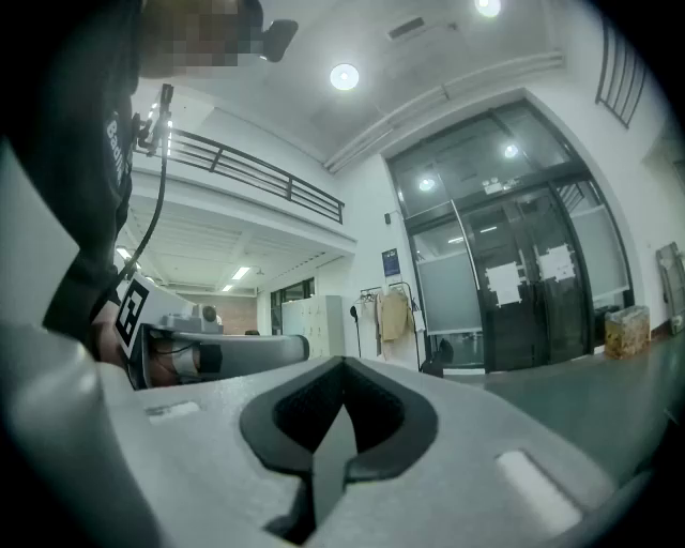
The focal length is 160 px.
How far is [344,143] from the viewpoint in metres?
3.184

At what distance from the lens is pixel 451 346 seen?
2145 mm

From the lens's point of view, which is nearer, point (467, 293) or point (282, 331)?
point (467, 293)

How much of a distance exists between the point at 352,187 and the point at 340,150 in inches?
36.64

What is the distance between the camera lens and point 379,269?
2.803 meters

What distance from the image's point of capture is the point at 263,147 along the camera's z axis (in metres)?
2.359

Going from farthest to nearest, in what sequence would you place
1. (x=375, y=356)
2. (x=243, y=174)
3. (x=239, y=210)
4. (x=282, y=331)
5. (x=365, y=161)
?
1. (x=282, y=331)
2. (x=365, y=161)
3. (x=375, y=356)
4. (x=243, y=174)
5. (x=239, y=210)

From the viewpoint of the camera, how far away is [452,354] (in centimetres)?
211.2

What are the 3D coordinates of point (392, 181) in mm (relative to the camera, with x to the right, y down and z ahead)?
(979, -1947, 3005)

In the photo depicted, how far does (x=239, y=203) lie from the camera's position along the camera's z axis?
1.711 m

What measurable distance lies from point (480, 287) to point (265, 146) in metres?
4.347

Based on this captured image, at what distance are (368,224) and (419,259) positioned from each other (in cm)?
116.4

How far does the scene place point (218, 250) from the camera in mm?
2785

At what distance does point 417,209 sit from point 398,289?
156.9 cm

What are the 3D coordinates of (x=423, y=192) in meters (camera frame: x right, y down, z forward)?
(1.468, -1.563, 2.666)

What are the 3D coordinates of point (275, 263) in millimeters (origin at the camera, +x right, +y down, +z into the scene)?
(-1823, -307, 4065)

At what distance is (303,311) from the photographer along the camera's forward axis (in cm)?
346.6

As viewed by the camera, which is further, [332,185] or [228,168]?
[332,185]

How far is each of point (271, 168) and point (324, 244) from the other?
64.26 inches

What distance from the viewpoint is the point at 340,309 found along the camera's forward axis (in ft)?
10.624

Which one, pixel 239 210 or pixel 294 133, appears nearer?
pixel 239 210

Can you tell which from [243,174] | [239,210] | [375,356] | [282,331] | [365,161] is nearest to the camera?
[239,210]

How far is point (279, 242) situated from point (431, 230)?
2784 millimetres
